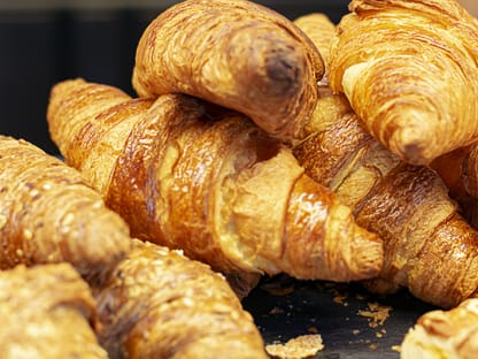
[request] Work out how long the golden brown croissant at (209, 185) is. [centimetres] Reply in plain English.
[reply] Measured along its longest side, the golden brown croissant at (209, 185) is about 14.5 cm.
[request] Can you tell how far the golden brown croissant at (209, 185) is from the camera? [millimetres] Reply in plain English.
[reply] The estimated depth of the golden brown croissant at (209, 185) from the camera is 531 mm.
